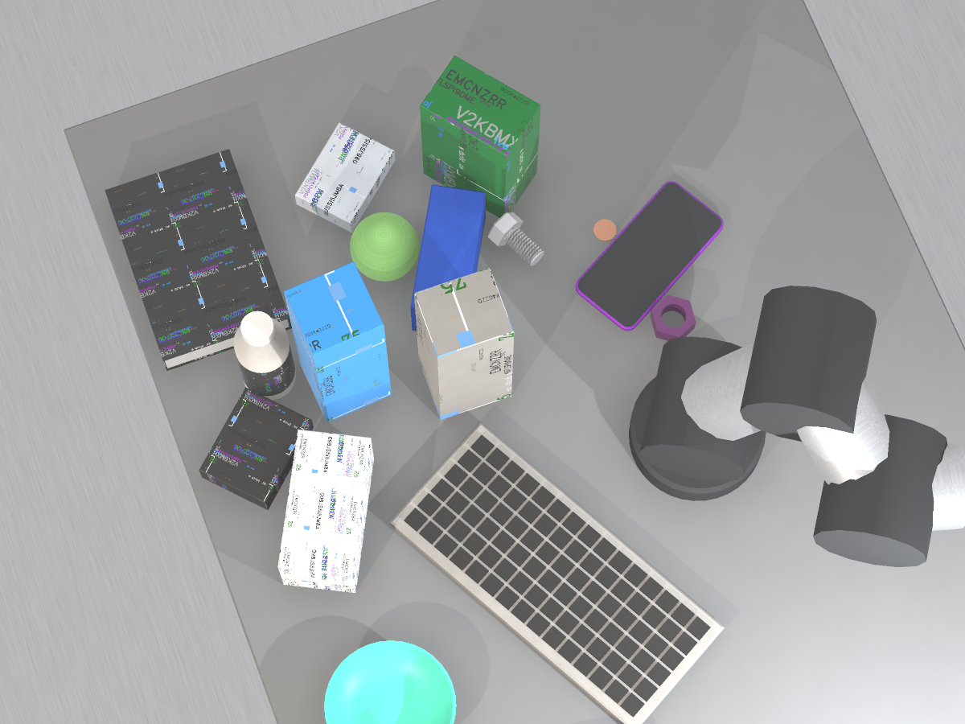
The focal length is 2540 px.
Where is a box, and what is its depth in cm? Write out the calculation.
Position in the image: (255, 449)
Endpoints: (232, 492), (280, 405)
Apparent size = sqrt((280 - 232)^2 + (492 - 405)^2) = 99 px
True size: about 9.4 cm
Distance from the camera = focal length * true size / apparent size = 2540 * 9.4 / 99 = 241.2 cm
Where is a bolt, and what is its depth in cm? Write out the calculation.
Position in the image: (515, 238)
Endpoints: (497, 221), (539, 260)
Apparent size = sqrt((539 - 497)^2 + (260 - 221)^2) = 57 px
True size: about 5.5 cm
Distance from the camera = focal length * true size / apparent size = 2540 * 5.5 / 57 = 245.1 cm
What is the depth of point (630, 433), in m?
2.40
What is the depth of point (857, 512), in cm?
213.0
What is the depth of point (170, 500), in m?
3.15
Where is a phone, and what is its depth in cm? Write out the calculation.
Position in the image: (649, 256)
Endpoints: (599, 311), (698, 200)
Apparent size = sqrt((698 - 599)^2 + (311 - 200)^2) = 149 px
True size: about 15.0 cm
Distance from the camera = focal length * true size / apparent size = 2540 * 15.0 / 149 = 255.7 cm
